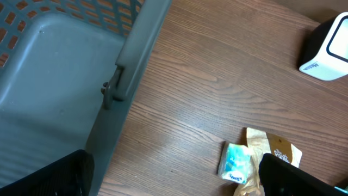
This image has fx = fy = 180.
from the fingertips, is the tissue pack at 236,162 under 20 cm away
no
